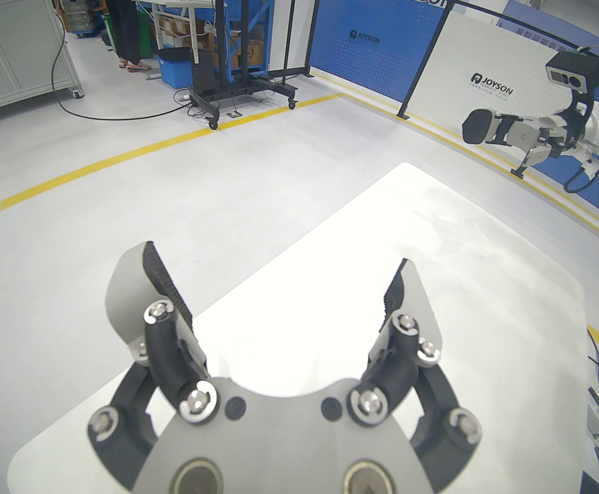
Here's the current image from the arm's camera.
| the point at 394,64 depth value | 244.5 centimeters. |
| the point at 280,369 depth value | 29.0 centimeters. |
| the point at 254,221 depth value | 129.0 centimeters. |
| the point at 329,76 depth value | 302.6 centimeters. |
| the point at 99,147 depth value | 152.0 centimeters. |
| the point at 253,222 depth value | 128.0 centimeters. |
